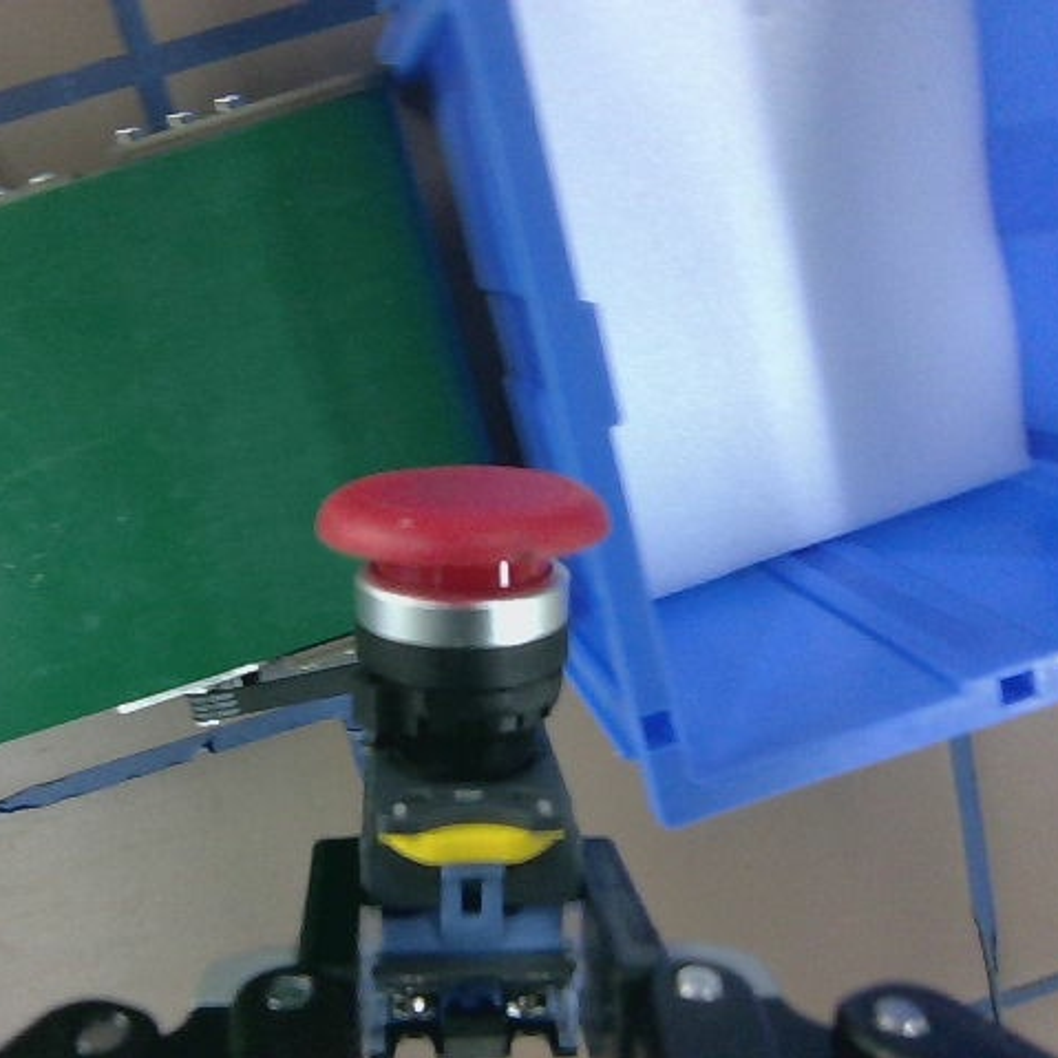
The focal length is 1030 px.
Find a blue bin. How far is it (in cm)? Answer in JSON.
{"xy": [924, 628], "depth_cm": 30.6}
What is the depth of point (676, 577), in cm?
36.8
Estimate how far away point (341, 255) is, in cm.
29.1
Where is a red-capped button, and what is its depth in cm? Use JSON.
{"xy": [442, 531], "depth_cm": 13.8}
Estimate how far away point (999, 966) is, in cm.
46.4
